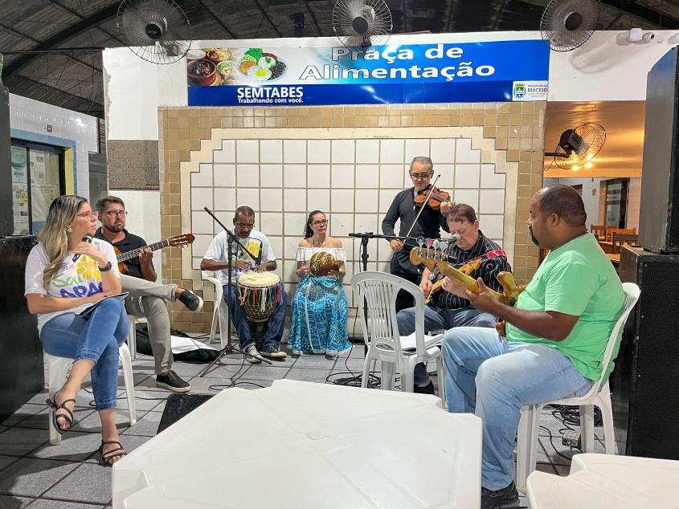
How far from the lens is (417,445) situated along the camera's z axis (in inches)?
39.2

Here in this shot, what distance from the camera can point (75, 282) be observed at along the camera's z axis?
2514 millimetres

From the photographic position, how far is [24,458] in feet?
7.77

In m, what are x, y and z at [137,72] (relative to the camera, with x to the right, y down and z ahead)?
(-1.98, -1.78, 4.71)

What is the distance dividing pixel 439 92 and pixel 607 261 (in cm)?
297

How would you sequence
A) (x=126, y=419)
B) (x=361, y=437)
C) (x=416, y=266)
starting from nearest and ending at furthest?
1. (x=361, y=437)
2. (x=126, y=419)
3. (x=416, y=266)

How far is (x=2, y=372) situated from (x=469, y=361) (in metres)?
2.63

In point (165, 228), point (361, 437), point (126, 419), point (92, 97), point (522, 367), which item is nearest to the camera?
point (361, 437)

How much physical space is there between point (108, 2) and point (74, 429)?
727cm

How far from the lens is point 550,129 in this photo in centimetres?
697

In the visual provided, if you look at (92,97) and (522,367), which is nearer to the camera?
(522,367)

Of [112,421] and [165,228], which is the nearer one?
[112,421]

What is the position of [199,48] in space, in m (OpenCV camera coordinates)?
(-1.34, -1.98, 4.62)

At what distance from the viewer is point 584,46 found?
4.21m

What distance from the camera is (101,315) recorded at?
7.96ft

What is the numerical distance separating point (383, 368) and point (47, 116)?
786 cm

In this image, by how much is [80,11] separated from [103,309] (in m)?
7.15

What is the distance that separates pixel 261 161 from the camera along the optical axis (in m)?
4.72

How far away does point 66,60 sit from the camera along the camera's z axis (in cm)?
905

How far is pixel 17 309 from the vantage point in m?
2.92

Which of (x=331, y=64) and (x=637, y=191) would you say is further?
(x=637, y=191)

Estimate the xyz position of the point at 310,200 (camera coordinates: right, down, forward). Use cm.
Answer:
(-28, -53, 472)

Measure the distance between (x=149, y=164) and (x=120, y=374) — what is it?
2.21 metres
